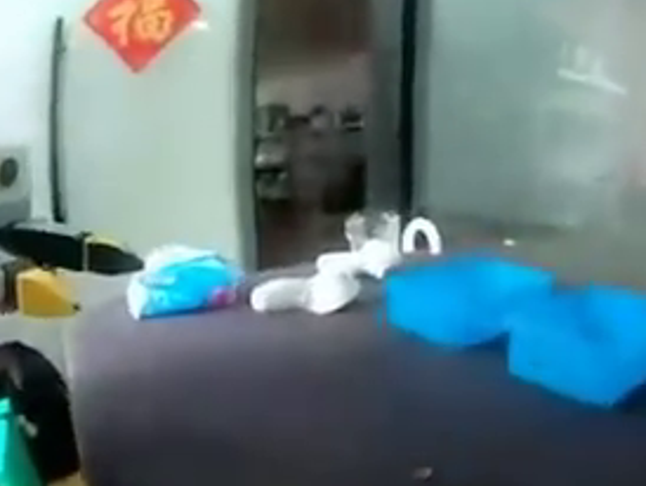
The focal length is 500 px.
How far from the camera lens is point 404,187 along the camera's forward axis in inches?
39.62

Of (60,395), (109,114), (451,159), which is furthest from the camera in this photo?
(109,114)

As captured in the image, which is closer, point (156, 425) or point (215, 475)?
point (215, 475)

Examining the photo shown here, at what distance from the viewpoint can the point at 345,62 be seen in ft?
4.69

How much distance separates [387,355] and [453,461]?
185 mm

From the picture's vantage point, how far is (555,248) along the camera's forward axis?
2.447 ft

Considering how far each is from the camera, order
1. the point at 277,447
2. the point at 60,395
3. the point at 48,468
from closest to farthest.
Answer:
1. the point at 277,447
2. the point at 48,468
3. the point at 60,395

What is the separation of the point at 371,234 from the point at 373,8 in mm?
530

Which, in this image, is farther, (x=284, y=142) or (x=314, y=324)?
(x=284, y=142)

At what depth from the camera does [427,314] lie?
0.50 meters

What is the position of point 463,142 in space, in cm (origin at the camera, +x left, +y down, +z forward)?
(-25.6, -19.1, 89.8)

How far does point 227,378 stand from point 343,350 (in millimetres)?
123

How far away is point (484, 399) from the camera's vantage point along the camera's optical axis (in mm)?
371

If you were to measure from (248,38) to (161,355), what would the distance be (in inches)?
60.49

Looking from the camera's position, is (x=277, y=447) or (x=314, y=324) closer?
(x=277, y=447)

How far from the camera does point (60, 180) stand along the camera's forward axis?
5.218ft

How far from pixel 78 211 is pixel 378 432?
1.61 m

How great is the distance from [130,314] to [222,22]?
1.40 metres

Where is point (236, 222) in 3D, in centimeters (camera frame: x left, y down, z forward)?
(32.8, -7.8, 187.7)

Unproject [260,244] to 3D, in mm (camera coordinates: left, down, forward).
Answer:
(238, 2, 1894)

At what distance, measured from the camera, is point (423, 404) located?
375 mm

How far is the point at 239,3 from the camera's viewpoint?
5.638 feet

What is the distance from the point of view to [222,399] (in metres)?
0.40
